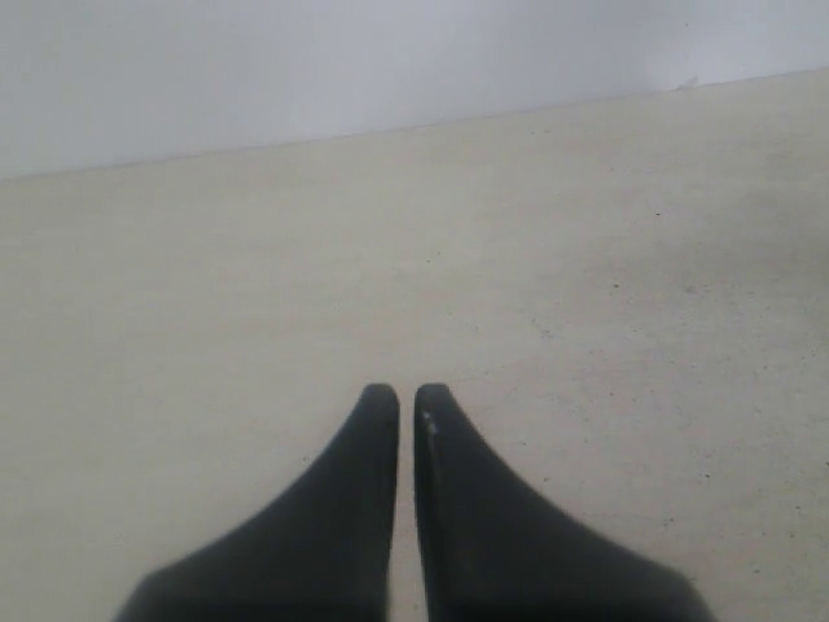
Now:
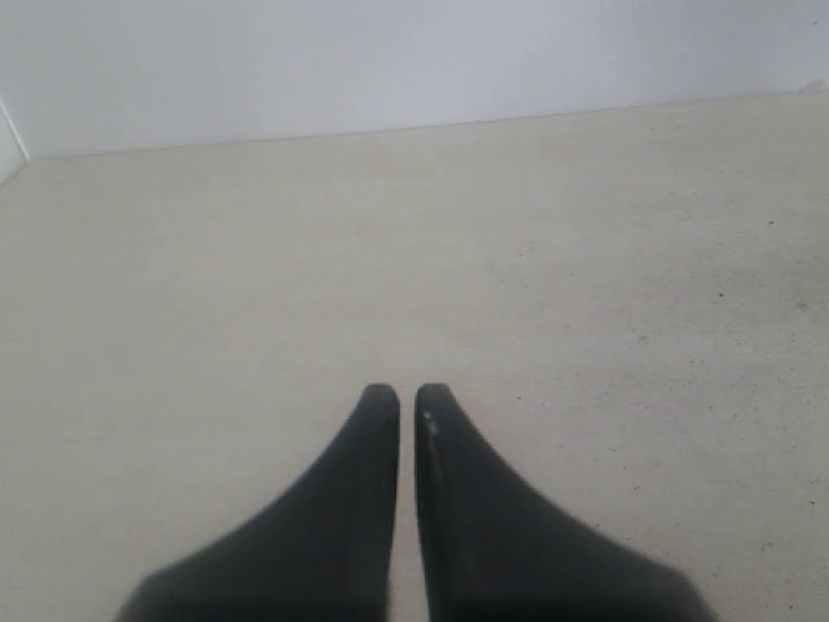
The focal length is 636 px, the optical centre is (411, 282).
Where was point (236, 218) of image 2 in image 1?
[134, 243]
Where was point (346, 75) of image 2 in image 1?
[243, 92]
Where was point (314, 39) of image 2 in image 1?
[206, 56]
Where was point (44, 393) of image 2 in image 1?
out of view
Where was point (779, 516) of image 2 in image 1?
[678, 491]
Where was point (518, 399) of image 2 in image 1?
hidden
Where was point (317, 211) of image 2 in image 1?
[221, 231]
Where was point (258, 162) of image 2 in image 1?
[156, 184]
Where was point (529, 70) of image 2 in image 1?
[426, 80]
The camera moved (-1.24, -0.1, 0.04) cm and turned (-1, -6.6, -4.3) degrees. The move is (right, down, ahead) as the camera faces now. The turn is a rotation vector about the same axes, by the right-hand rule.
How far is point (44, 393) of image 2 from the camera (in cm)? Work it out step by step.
Match in image 1: out of view, so can't triangulate
Depth ≈ 39.4 cm
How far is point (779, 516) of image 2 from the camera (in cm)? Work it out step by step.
Match in image 1: (678, 491)
Lens distortion: small
Without the rotation = (678, 491) rotated by (1, 6.6, 4.3) degrees = (750, 513)
Parallax in x = 750 - 779 = -29 px
Pixels from centre = 750 - 411 = 339 px
Depth = (focal length × move right - pixels from centre × move ahead) / parallax = (636 × (-1.24) - 339 × 0.04) / (-29) = (-788.64 - 13.56) / (-29) = -802.2 / (-29) = 27.7 cm
